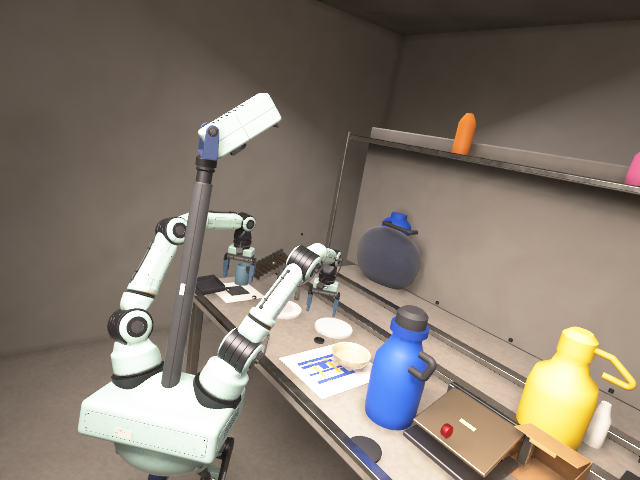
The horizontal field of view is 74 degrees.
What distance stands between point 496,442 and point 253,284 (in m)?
1.374

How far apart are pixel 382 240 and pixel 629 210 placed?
1.197 m

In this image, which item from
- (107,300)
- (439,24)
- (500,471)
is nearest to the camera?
(500,471)

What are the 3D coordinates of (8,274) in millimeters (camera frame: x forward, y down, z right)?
(2368, 194, -1748)

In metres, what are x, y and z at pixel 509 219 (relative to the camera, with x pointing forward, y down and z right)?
(2.121, -0.103, 0.953)

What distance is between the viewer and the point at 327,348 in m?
1.684

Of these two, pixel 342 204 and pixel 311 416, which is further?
pixel 342 204

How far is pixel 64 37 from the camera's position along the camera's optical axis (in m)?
2.199

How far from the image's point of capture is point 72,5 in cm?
217.9

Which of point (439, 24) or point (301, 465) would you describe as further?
point (439, 24)

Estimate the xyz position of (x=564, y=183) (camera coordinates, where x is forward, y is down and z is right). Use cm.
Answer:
(191.8, -25.7, 111.2)

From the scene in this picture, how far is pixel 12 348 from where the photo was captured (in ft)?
8.184

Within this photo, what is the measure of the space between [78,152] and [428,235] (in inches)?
81.59

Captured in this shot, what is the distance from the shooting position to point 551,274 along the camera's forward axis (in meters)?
1.975

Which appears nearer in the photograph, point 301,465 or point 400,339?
point 400,339

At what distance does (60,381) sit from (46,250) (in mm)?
747

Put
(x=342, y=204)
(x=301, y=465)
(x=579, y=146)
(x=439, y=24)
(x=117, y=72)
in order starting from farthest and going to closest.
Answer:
(x=342, y=204), (x=439, y=24), (x=579, y=146), (x=117, y=72), (x=301, y=465)

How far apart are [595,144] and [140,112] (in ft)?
8.946

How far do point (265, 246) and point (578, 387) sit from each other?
8.171 feet

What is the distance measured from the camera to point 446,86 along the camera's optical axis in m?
3.288

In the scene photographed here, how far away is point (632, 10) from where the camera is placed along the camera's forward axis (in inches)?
87.55

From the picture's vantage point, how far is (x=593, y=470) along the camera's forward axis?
48.02 inches

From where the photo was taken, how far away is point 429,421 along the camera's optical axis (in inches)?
48.96
